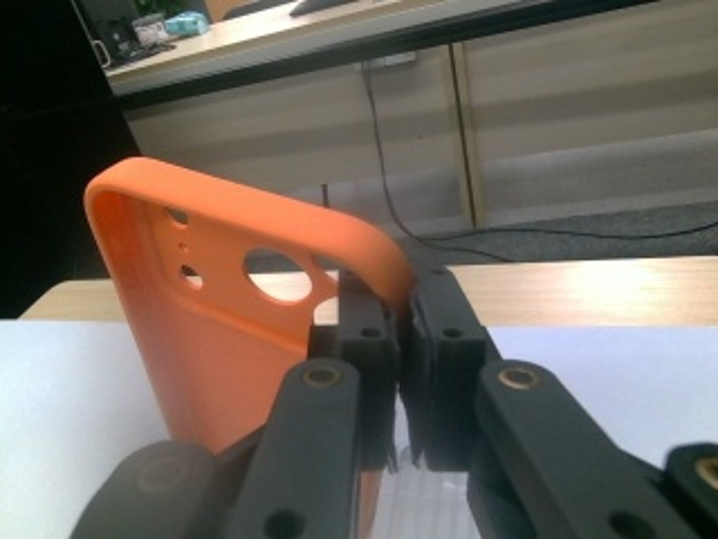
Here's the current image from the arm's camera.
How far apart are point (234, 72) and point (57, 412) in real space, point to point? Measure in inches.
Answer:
32.3 inches
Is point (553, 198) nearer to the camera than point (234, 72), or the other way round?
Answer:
point (234, 72)
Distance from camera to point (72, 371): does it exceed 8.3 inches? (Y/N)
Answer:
Y
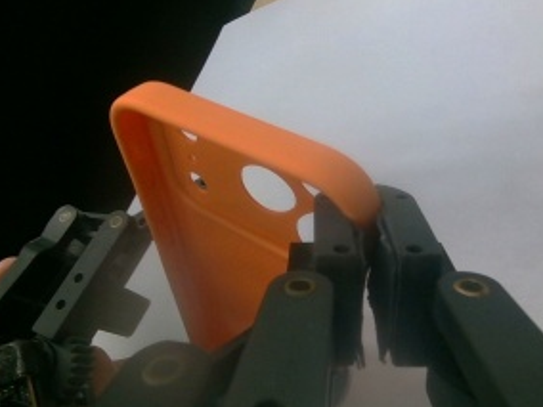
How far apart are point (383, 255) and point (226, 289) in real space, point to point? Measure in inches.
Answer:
4.3 inches
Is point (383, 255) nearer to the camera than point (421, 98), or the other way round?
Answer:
point (383, 255)
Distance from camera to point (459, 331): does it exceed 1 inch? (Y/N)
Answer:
Y
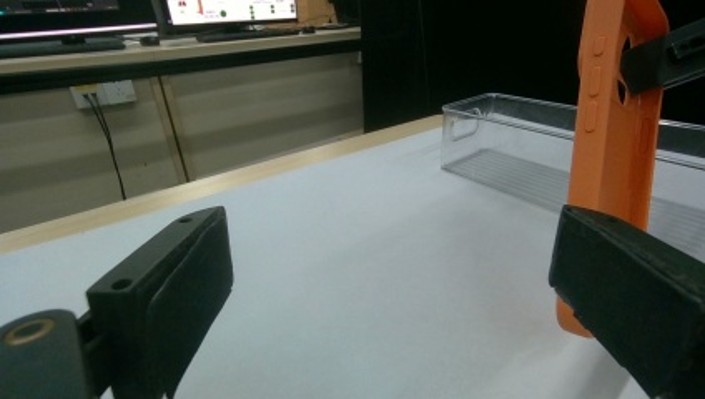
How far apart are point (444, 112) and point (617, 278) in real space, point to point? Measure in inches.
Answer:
13.3 inches
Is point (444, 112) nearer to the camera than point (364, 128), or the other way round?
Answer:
point (444, 112)
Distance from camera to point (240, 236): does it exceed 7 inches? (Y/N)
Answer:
Y
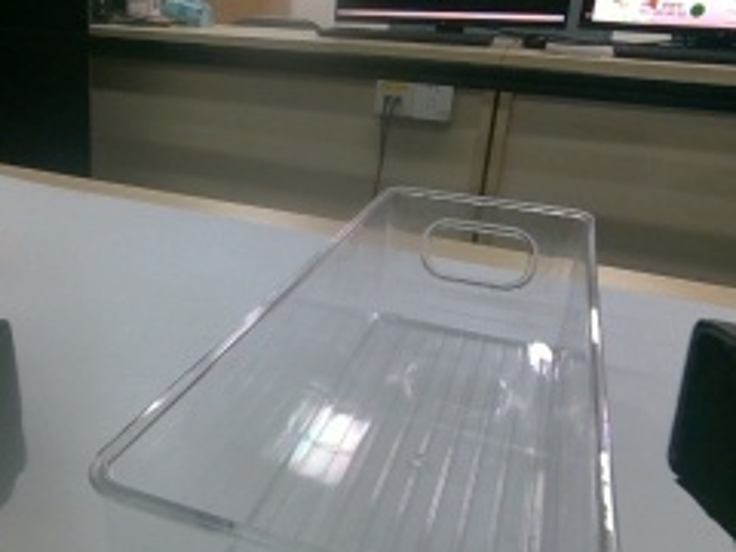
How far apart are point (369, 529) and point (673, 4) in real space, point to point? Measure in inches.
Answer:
66.5 inches
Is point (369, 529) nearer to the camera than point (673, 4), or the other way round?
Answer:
point (369, 529)
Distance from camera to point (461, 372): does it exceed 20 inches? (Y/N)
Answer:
N
